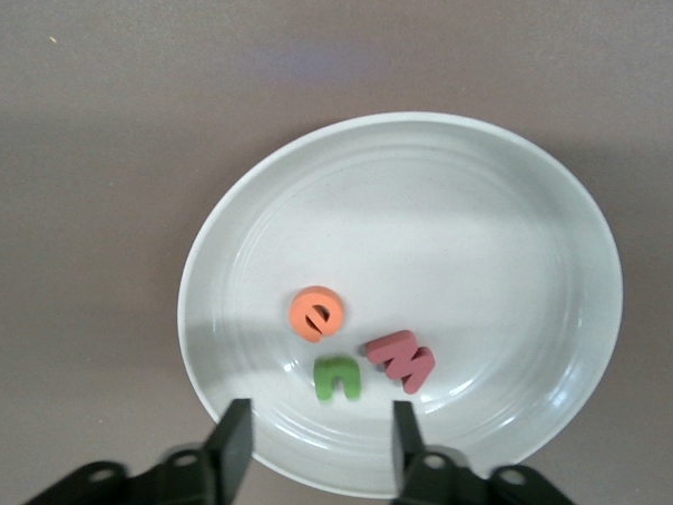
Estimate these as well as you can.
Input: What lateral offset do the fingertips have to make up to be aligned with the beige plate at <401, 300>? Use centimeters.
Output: right: 3.5
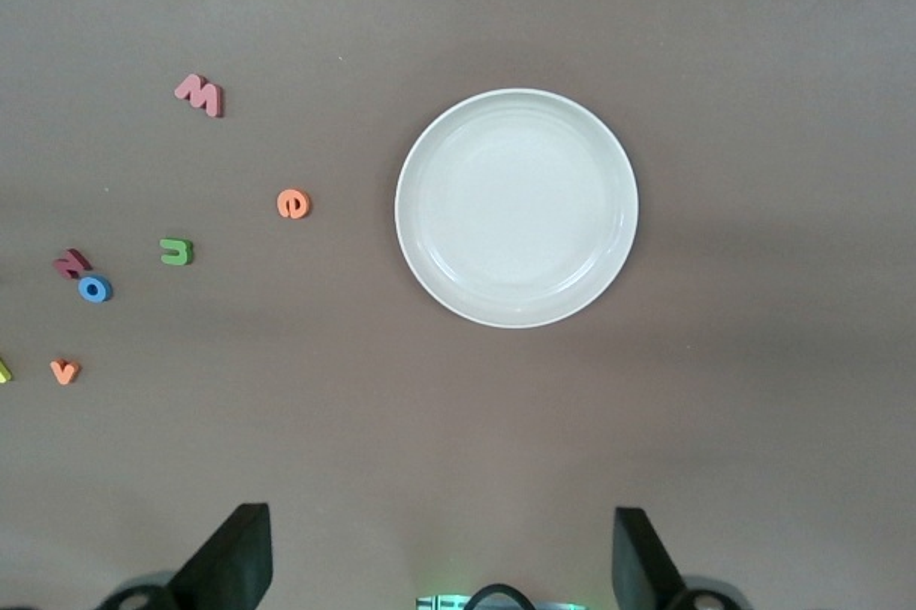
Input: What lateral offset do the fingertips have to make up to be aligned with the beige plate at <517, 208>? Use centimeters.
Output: right: 4.1
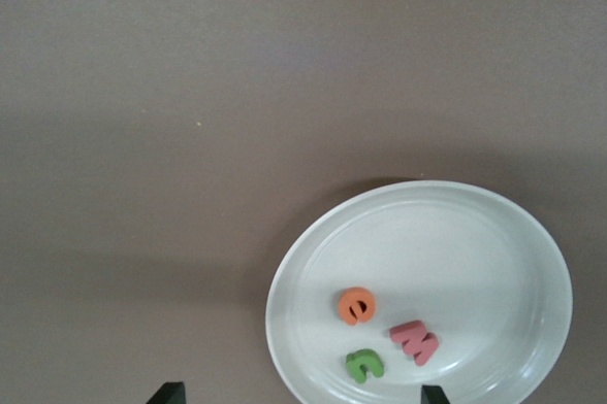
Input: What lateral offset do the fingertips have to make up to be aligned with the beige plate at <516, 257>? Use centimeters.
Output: right: 13.0
